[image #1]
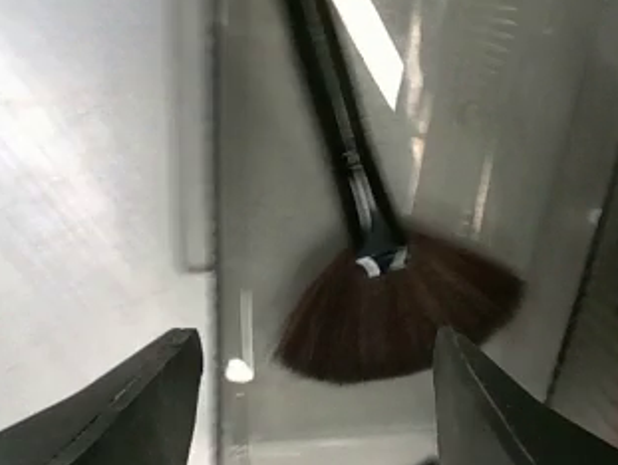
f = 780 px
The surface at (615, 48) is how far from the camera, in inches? The depth is 9.8 inches.
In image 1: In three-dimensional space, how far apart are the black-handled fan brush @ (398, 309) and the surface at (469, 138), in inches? approx 2.4 inches
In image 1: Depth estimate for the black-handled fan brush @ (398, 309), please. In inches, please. The depth is 10.3 inches.
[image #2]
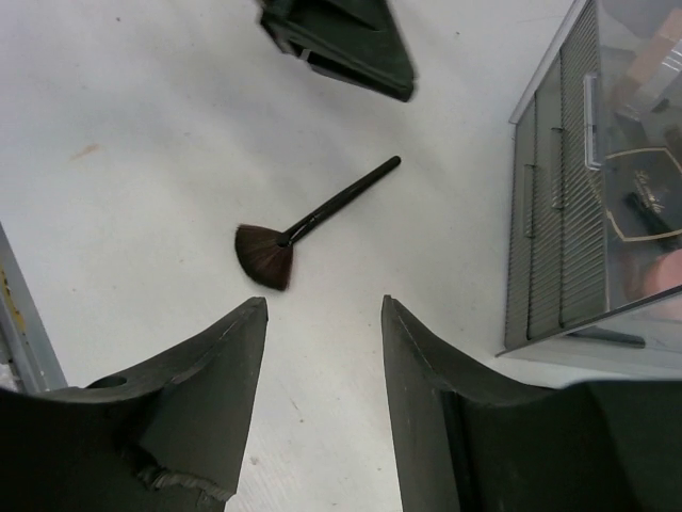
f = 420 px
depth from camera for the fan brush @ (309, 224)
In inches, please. Depth: 15.6 inches.
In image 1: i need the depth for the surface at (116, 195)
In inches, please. Approximately 9.7 inches.
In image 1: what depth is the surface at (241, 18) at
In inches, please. Roughly 9.3 inches.
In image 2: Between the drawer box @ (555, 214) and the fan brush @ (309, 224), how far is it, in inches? Best guess: 8.2 inches.
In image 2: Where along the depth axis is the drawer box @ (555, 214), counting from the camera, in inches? Depth: 11.7 inches.
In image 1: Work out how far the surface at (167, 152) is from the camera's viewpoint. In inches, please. The camera is 9.6 inches from the surface at (167, 152).
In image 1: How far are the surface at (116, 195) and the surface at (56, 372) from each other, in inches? Roughly 2.6 inches in a straight line.
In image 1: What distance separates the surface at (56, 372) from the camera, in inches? It's about 10.3 inches away.
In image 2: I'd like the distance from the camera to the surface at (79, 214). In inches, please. The camera is 16.4 inches from the surface at (79, 214).
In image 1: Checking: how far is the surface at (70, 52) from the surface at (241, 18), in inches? 2.0 inches or so.
